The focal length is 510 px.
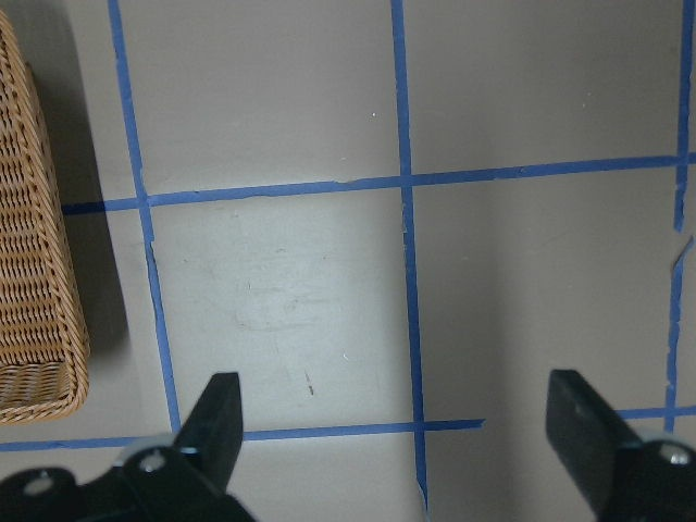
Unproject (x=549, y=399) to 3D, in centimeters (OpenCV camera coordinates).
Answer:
(5.5, 4.0, 14.4)

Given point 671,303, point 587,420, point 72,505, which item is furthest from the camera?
point 671,303

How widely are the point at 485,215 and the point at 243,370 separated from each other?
0.27 metres

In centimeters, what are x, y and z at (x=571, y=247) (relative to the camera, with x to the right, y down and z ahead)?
(19.5, -1.1, 46.2)

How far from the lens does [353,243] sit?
1.536 feet

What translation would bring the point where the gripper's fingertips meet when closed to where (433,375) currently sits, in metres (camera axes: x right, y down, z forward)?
(0.062, 0.074, 0.331)

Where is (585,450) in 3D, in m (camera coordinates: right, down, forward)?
(0.054, 0.045, 0.119)

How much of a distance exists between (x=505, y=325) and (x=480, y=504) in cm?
19.0

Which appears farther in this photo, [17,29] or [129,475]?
[17,29]

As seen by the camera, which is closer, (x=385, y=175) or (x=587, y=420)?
(x=587, y=420)

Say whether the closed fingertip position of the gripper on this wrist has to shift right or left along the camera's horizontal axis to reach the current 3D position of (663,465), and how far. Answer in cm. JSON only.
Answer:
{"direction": "right", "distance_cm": 4.6}

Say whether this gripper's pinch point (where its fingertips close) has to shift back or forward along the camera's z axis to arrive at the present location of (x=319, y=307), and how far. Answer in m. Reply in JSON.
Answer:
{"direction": "forward", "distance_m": 0.322}

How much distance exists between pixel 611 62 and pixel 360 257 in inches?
10.71

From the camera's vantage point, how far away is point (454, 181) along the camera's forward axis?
454 millimetres

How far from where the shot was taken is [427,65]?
0.44 meters

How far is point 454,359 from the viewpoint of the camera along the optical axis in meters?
0.49

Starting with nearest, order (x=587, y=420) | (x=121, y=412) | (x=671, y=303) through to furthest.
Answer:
1. (x=587, y=420)
2. (x=671, y=303)
3. (x=121, y=412)

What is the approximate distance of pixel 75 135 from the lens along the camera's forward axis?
457 millimetres

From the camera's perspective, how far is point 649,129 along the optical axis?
0.44 metres

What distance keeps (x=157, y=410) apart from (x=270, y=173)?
0.26 meters

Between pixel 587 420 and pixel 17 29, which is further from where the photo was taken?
pixel 17 29

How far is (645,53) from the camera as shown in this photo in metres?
0.43

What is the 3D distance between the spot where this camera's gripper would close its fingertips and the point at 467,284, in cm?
32.6

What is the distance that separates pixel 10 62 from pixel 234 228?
0.702ft

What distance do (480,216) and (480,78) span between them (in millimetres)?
119

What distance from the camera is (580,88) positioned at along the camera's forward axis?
1.428 feet

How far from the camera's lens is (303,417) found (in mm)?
503
